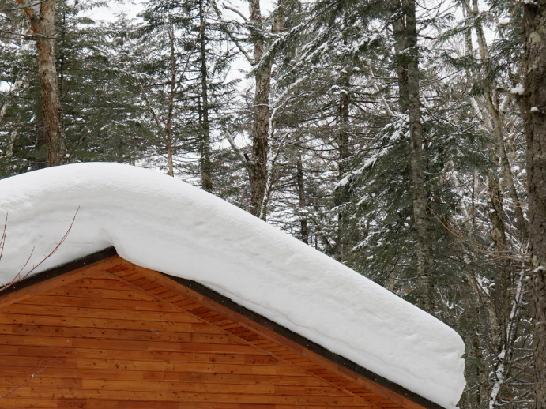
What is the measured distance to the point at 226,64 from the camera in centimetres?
2410

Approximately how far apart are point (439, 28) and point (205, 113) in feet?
20.0

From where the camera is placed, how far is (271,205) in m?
28.4

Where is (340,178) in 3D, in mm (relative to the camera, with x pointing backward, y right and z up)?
(-22247, 1551, 601)

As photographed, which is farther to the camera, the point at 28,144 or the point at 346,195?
the point at 28,144

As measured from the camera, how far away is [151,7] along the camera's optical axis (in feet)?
79.3

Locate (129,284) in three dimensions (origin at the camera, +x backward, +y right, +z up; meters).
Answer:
(-10.84, -1.68, -0.94)

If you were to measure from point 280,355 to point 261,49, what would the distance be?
14.5 meters

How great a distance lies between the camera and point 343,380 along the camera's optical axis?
11.7 metres

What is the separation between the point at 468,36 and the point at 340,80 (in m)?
3.19

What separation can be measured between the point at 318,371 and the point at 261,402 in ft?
2.74

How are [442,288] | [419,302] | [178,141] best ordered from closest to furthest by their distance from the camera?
1. [419,302]
2. [442,288]
3. [178,141]

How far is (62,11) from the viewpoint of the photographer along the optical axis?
22.3 meters

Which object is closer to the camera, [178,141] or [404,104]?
[404,104]

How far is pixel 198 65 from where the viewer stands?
961 inches

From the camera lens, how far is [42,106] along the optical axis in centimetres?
1852

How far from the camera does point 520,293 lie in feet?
48.7

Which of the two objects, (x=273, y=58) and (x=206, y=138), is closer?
(x=273, y=58)

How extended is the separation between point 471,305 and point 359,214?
4863mm

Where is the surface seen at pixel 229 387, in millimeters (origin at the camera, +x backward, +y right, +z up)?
(-11163, -519, -2195)

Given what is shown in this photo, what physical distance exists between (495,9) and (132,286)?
9.15 metres

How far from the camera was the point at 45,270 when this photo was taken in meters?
9.61

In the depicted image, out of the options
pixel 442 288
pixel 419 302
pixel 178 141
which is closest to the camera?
pixel 419 302
